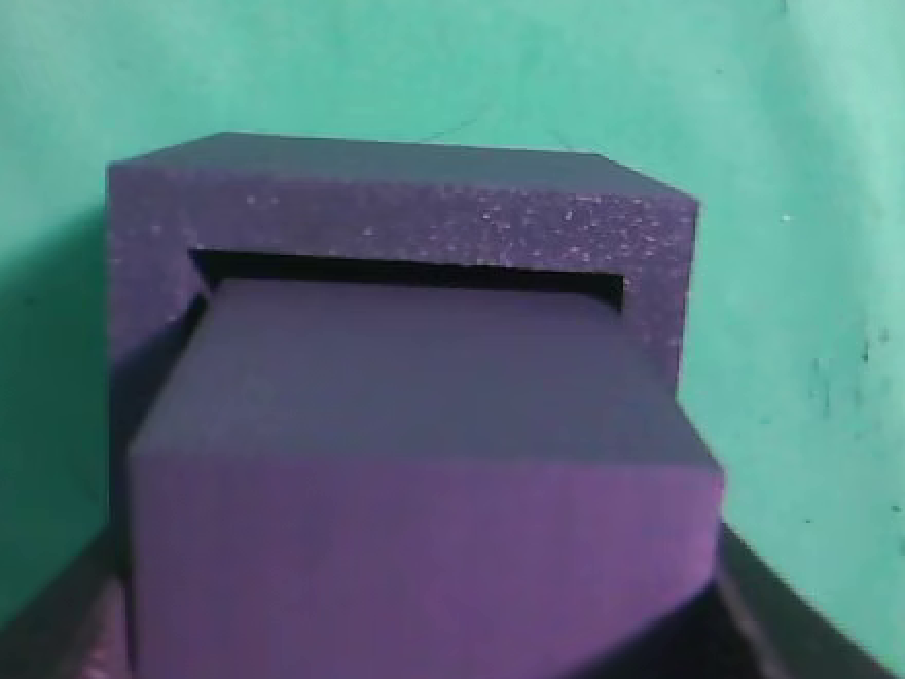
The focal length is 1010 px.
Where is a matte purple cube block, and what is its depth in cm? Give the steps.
Location: (418, 498)
Opposite edges: (134, 549), (714, 549)
Size in the image = 714 − 134 = 580 px
Real size ≈ 5.1 cm
Depth = focal length × real size ÷ size in the image = 1010 × 5.1 ÷ 580 = 8.9 cm
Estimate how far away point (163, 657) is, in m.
0.090
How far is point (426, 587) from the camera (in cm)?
8.8
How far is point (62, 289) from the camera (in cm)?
22.5
